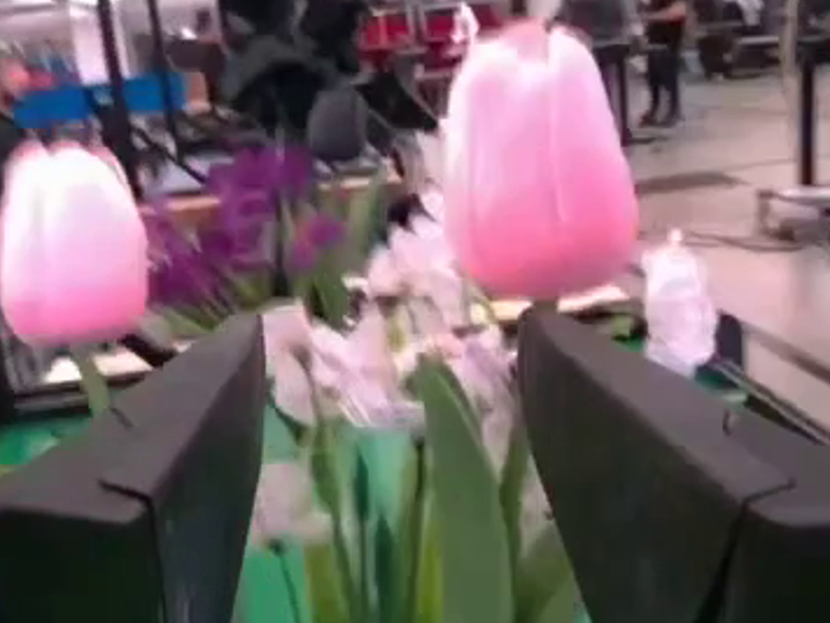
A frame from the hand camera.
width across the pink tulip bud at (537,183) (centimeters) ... 3.0
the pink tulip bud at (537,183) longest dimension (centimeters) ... 4.6
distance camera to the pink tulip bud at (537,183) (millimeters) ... 125
